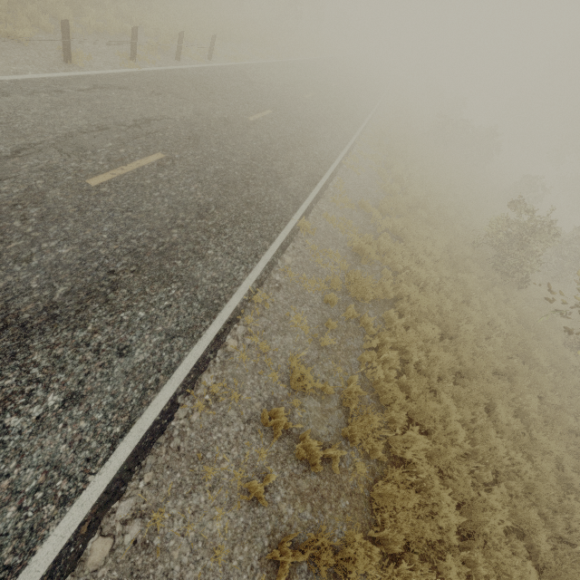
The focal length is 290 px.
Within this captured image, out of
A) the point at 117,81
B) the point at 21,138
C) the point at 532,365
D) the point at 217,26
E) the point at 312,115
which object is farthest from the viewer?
the point at 217,26

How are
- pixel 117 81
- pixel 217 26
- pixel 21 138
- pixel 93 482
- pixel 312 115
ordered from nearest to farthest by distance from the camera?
1. pixel 93 482
2. pixel 21 138
3. pixel 117 81
4. pixel 312 115
5. pixel 217 26

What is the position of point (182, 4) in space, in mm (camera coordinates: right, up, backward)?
(-6405, 17000, -17297)

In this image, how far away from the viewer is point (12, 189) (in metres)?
4.87

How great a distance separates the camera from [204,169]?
7.75 metres

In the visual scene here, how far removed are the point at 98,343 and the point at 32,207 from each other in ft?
9.06

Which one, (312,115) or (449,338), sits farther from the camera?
(312,115)

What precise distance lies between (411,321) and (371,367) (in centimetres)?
226

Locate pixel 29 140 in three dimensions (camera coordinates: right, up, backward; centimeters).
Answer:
(-513, 296, -571)

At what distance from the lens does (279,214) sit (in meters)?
8.19

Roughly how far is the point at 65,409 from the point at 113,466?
0.90m

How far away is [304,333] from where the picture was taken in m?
6.17

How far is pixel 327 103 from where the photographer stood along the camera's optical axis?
17969 mm

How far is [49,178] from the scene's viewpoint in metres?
5.34

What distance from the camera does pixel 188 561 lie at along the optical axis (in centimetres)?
332

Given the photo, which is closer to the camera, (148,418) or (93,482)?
(93,482)

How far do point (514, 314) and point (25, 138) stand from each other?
1489cm

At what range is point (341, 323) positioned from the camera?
685cm

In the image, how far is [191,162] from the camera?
7.66m

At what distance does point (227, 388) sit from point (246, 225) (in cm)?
405

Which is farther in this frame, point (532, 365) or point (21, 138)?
point (532, 365)

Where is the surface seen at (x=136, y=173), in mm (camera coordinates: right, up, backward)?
(-3420, 2593, -6457)
